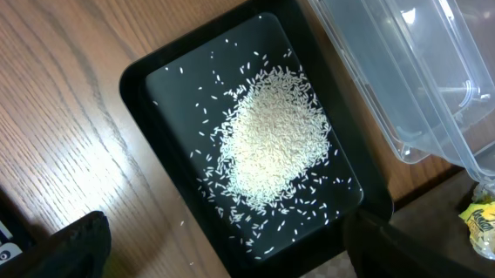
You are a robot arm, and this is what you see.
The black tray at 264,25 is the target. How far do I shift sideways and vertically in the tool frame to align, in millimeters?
42 right, 35 up
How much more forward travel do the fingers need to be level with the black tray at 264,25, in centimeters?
24.5
